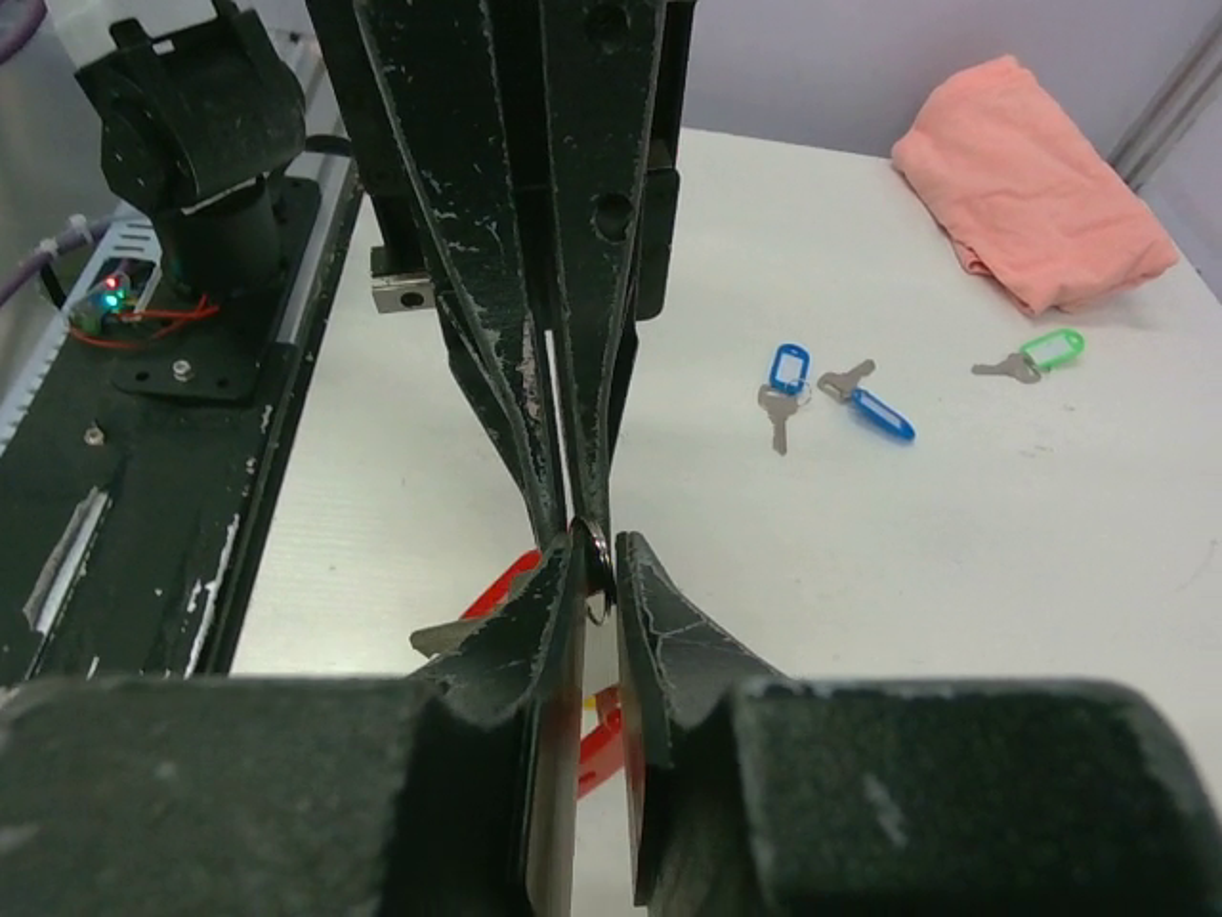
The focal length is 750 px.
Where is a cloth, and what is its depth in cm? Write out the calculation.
Location: (1037, 214)
Edge pixels: (959, 258), (1091, 145)
Size in pixels = sqrt((1091 - 959)^2 + (258 - 145)^2) = 174 px
Real size ≈ 13.9 cm
Distance from the camera = focal length * real size / size in pixels = 750 * 13.9 / 174 = 59.9 cm
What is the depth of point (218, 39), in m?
0.33
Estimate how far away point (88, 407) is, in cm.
37.6
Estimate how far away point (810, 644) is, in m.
0.37
